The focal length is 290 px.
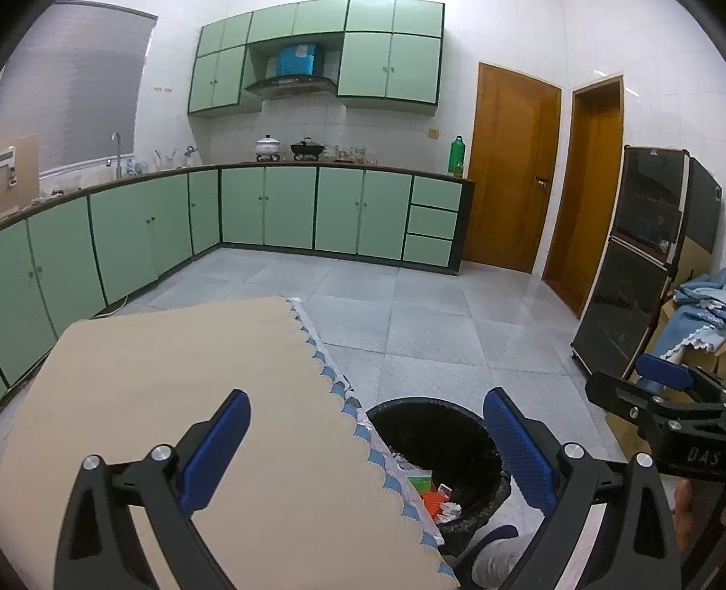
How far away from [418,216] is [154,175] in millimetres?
1908

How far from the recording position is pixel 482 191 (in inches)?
92.64

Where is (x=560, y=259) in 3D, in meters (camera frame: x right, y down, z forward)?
(1.874, -0.363, 2.282)

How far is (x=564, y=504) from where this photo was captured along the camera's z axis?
42 mm

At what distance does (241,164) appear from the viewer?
210.9 centimetres

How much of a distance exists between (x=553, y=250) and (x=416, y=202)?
1.428 m

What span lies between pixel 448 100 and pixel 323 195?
4.677 feet

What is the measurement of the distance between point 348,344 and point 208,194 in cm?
181.6

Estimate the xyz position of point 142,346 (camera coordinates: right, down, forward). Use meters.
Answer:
(-0.373, 0.081, 0.379)

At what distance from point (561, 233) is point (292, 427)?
110.39 inches

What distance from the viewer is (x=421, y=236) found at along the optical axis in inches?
84.29

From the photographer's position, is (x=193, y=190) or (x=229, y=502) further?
(x=193, y=190)

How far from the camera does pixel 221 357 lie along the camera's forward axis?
389mm

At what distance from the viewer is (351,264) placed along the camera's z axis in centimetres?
225.3

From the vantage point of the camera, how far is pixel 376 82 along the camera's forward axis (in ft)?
5.794

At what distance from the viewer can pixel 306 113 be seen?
229.6cm

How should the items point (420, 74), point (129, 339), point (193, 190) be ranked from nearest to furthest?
point (129, 339), point (420, 74), point (193, 190)

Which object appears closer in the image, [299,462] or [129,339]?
[299,462]

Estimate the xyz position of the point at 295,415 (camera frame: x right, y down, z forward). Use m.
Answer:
(-0.080, 0.141, 0.314)

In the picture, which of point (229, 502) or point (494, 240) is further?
point (494, 240)

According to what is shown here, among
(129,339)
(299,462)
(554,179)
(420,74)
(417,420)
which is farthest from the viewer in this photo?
(554,179)

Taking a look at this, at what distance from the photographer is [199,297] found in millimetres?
1569

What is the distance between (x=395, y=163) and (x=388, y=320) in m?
1.574
